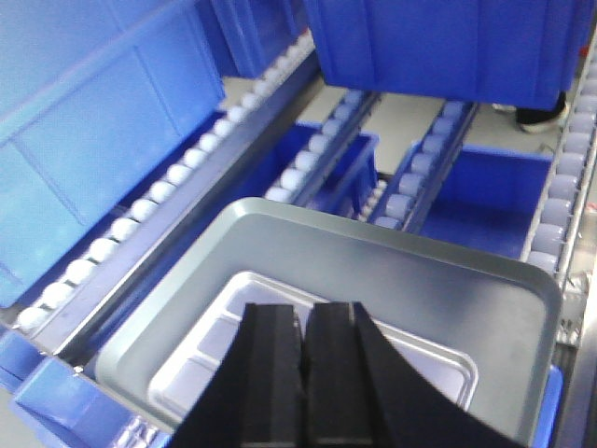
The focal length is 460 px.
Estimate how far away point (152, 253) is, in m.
0.493
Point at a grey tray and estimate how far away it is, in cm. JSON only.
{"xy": [488, 307], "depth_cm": 38.0}
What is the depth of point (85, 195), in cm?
54.6
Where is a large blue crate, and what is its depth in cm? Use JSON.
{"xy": [508, 51], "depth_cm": 50.2}
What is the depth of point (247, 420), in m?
0.071
